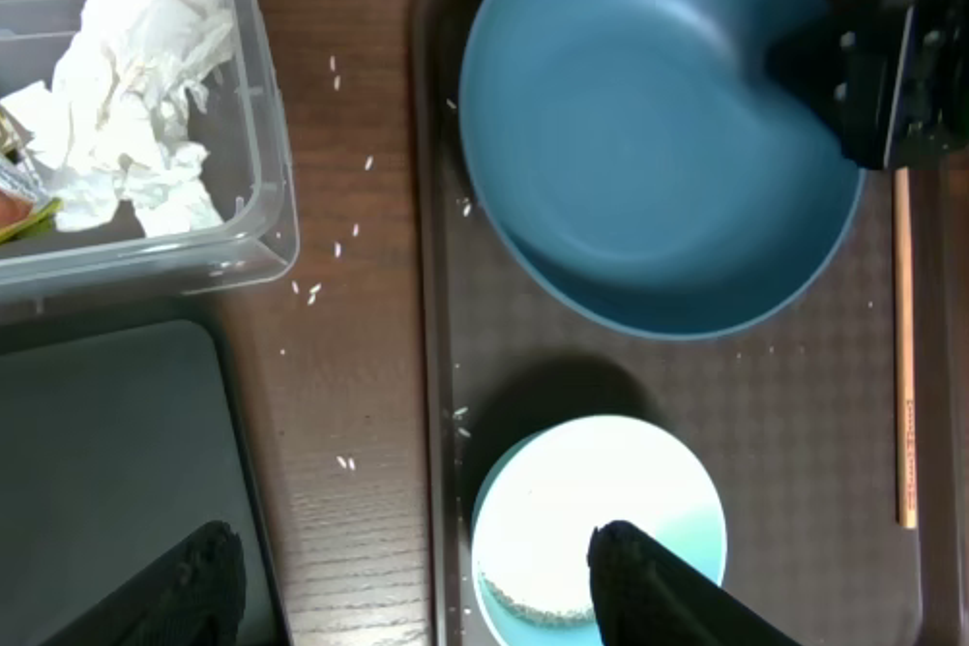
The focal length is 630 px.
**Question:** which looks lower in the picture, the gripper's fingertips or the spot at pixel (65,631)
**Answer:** the spot at pixel (65,631)

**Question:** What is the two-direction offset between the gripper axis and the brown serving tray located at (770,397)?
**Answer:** right by 0.196 m; down by 0.110 m

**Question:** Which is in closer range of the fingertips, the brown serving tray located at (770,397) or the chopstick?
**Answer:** the brown serving tray

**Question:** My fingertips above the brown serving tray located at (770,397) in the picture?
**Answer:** no

